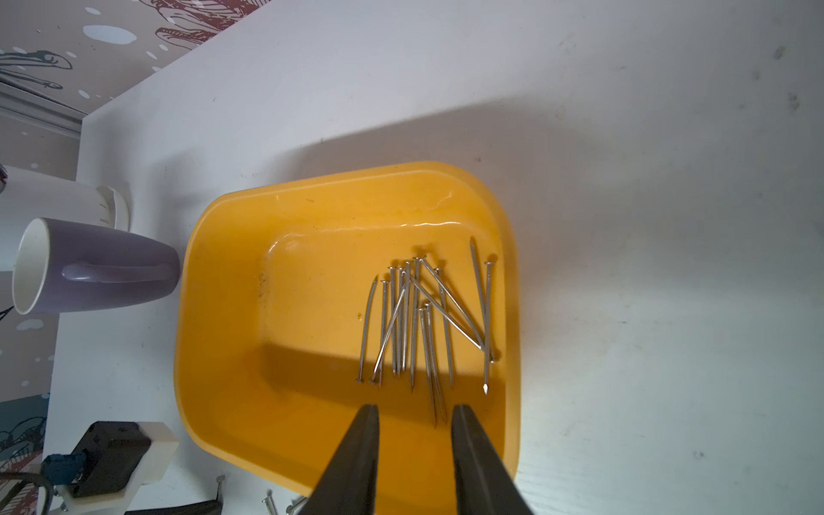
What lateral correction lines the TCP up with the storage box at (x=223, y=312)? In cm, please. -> 15.8 centimetres to the left to line up with the storage box at (x=223, y=312).
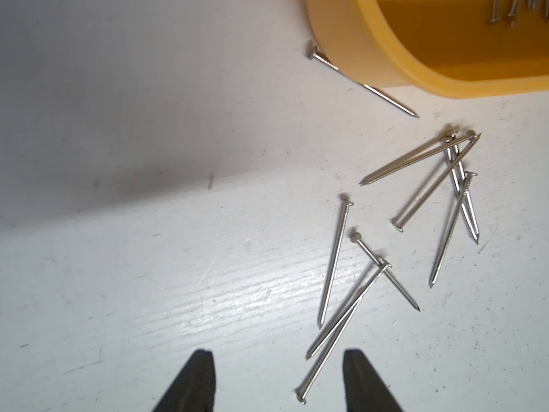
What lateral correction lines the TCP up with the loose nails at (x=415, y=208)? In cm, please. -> 8.3 centimetres to the right to line up with the loose nails at (x=415, y=208).
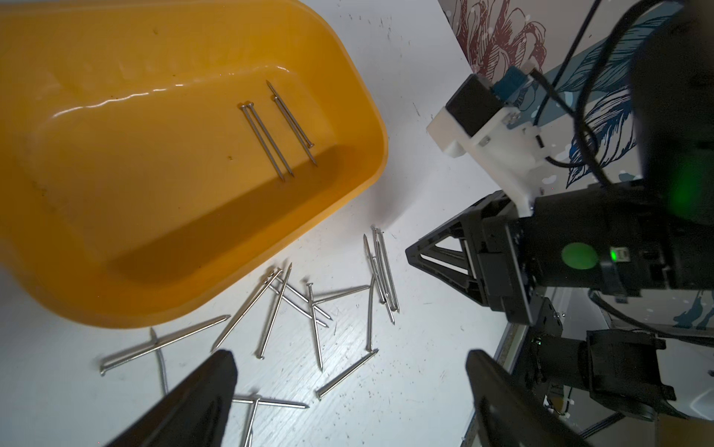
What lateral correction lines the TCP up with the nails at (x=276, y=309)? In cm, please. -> 6.5 centimetres to the left to line up with the nails at (x=276, y=309).
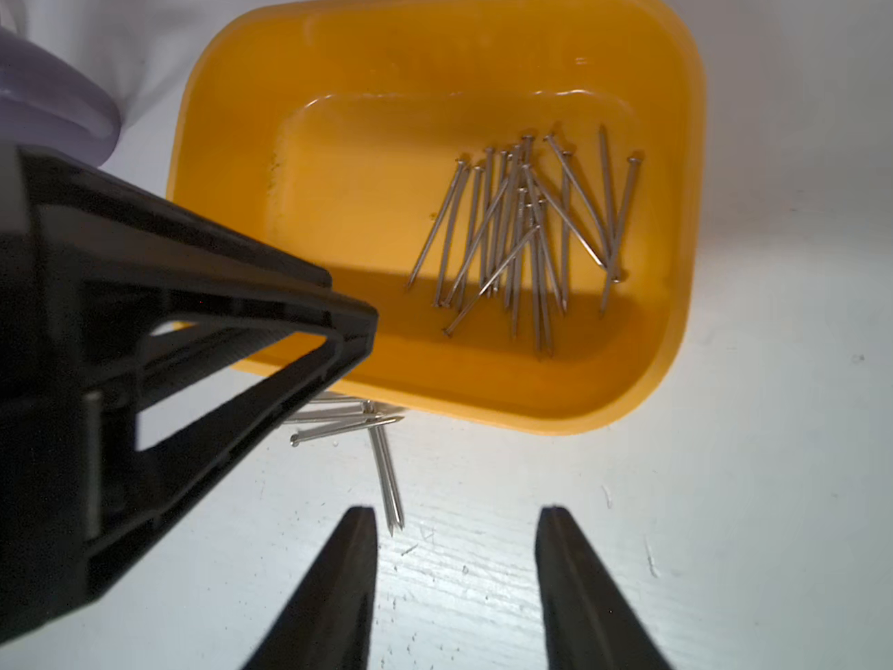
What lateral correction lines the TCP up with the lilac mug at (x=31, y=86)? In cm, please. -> 25.1 centimetres to the left to line up with the lilac mug at (x=31, y=86).
